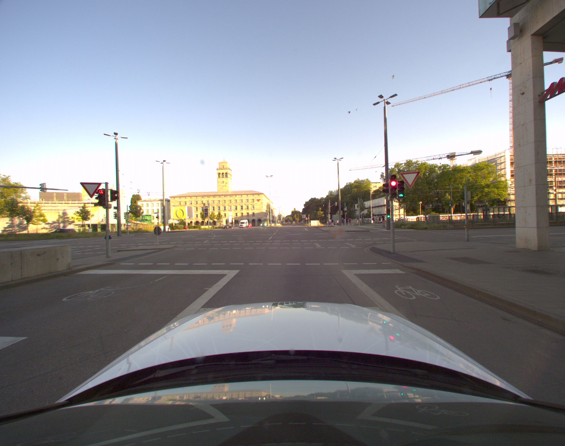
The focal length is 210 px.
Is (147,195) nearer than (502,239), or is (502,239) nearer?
(502,239)

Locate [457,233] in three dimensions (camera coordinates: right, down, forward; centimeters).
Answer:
(1500, 101, 1850)

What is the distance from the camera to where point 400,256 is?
28.5ft

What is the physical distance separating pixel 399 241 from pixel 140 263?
14.7 meters

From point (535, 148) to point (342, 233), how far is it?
1395 cm

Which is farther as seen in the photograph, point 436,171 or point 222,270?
point 436,171

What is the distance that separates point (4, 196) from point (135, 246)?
4339 inches

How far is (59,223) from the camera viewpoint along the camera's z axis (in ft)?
197

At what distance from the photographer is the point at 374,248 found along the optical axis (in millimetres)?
11374

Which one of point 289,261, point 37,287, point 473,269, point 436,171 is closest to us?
point 37,287

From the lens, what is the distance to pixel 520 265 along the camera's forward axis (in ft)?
22.1

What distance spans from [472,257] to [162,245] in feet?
58.6

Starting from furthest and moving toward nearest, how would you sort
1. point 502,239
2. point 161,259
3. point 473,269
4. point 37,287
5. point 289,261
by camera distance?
point 502,239 > point 161,259 > point 289,261 > point 473,269 > point 37,287

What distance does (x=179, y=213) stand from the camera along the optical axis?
248 ft

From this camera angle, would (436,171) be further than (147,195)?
Yes

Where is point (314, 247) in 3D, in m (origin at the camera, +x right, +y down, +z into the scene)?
(1.65, 1.47, 12.42)

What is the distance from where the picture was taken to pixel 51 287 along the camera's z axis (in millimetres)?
5160

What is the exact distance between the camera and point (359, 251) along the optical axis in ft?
34.7

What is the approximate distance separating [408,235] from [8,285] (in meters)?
20.9

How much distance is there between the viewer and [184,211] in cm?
7556

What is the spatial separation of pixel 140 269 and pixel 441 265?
9846 millimetres

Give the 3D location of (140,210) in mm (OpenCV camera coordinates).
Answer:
(-29905, -2226, 43267)

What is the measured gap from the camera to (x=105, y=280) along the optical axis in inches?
226
